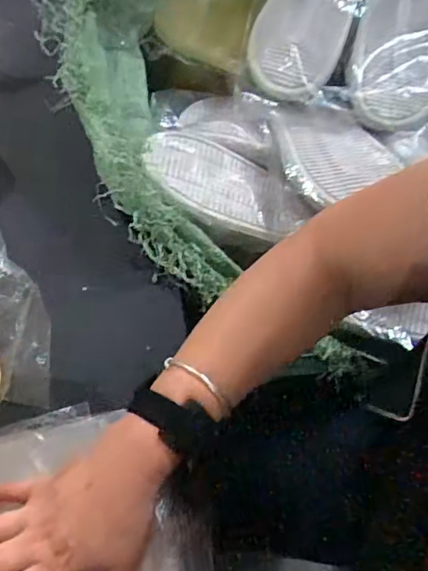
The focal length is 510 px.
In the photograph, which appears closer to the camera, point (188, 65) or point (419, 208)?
point (419, 208)

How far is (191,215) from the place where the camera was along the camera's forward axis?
496mm

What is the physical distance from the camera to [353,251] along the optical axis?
38.7 centimetres

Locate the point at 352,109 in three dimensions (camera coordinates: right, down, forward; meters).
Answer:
(0.156, -0.198, 0.581)

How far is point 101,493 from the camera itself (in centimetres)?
34.9

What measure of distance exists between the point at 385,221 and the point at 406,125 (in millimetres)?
265

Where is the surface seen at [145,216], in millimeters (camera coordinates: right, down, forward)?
(-62, -63, 461)

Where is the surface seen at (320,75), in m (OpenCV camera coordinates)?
(0.121, -0.240, 0.586)

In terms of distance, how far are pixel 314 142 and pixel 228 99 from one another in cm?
13.6

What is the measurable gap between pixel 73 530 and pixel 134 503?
0.146 feet

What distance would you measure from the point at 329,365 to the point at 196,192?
24.2 cm

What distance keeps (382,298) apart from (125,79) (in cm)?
38.4

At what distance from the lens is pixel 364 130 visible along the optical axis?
1.891 feet

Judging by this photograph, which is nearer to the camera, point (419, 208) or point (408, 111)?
point (419, 208)

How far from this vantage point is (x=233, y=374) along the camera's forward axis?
374 millimetres

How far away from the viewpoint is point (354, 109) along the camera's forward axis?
580mm

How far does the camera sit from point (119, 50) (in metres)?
0.58

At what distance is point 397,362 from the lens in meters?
0.56

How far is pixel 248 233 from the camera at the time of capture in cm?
53.0

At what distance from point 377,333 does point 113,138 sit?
0.34 meters

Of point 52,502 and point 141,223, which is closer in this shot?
point 52,502

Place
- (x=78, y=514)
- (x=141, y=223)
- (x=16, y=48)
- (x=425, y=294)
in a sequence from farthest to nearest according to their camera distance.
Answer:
(x=16, y=48), (x=141, y=223), (x=425, y=294), (x=78, y=514)

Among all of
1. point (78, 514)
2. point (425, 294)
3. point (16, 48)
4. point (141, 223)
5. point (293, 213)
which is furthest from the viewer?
point (16, 48)
